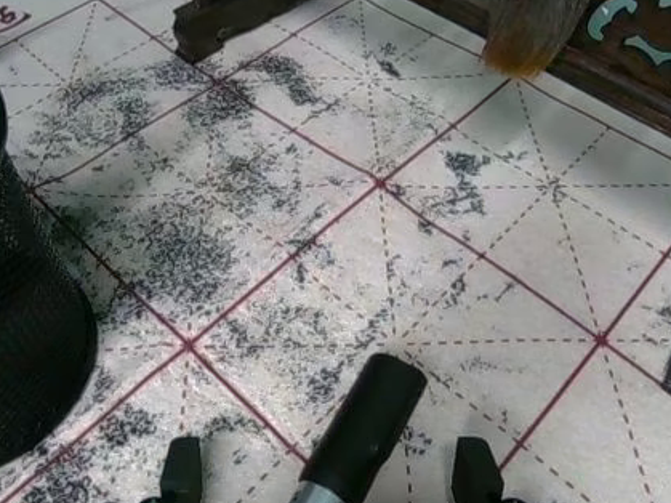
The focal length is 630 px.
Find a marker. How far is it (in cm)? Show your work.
Location: (369, 425)
Opposite edges: (305, 466), (363, 499)
Size in pixels = sqrt((363 - 305)^2 + (499 - 466)^2) = 67 px
Actual size ≈ 1.8 cm
Depth = focal length * actual size / size in pixels = 630 * 1.8 / 67 = 16.9 cm
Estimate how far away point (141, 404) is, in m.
0.20
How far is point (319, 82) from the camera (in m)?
0.29
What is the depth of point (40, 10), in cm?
32.9
